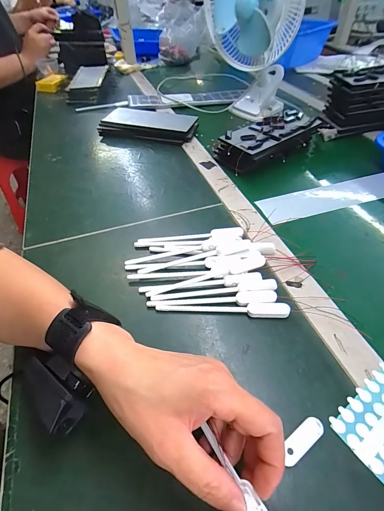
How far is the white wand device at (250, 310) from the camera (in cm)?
30.6
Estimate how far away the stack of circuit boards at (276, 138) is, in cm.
53.5
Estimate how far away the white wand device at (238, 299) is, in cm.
31.1
